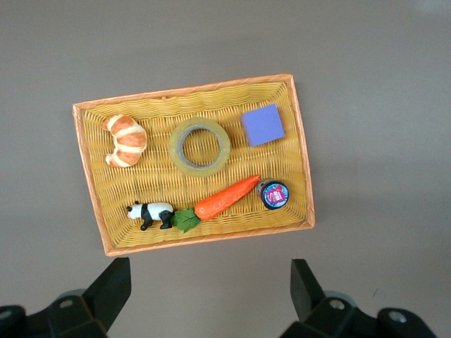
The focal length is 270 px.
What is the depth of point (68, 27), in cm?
52.6
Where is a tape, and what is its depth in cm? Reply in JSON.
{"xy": [196, 123], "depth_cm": 49.5}
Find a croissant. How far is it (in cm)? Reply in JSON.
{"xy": [129, 134], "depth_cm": 49.4}
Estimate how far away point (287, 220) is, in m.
0.523
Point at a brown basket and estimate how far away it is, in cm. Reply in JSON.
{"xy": [153, 179], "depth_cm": 55.0}
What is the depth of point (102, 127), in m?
0.515
